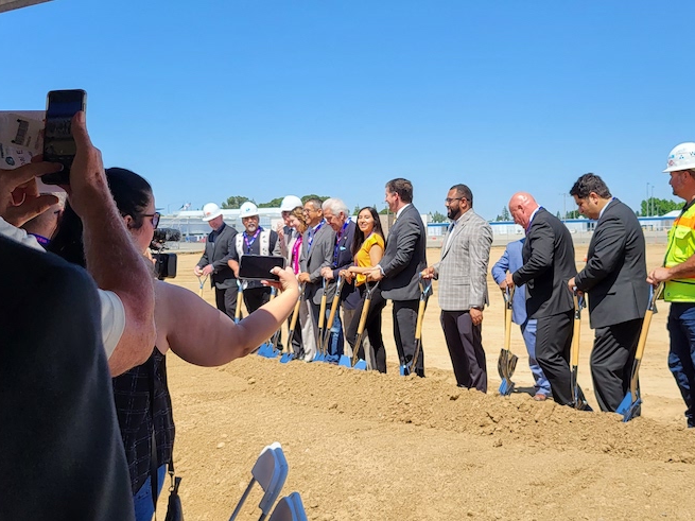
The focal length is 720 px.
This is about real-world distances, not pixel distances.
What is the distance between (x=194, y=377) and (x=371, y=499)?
4.10m

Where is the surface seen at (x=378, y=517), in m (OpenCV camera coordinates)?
(0.16, 1.29, 3.60)

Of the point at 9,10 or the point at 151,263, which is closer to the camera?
the point at 151,263

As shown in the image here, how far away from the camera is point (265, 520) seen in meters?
2.36

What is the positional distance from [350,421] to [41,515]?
4657 mm

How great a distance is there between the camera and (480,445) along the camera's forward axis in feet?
14.4

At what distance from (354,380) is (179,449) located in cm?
176

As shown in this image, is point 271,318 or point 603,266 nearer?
point 271,318

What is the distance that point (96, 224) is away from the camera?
1196mm

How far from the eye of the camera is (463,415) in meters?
4.89

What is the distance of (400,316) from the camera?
7138 mm

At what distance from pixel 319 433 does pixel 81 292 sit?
4425 millimetres

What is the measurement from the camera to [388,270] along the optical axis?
7016 millimetres

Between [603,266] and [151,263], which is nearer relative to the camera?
[151,263]

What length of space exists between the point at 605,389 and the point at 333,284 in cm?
393

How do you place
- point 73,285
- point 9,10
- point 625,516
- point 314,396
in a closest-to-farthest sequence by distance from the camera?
point 73,285 < point 625,516 < point 9,10 < point 314,396

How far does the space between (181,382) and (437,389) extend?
2952 millimetres

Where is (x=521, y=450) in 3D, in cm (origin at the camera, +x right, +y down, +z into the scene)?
(106, 116, 426)

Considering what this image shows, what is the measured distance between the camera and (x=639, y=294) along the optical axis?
5.14 metres

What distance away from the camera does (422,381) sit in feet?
19.0

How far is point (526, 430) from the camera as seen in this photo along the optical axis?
4499 mm

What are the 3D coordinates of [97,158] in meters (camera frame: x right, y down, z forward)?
(-0.43, -0.18, 1.29)

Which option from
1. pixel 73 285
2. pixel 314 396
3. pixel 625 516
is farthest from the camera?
pixel 314 396
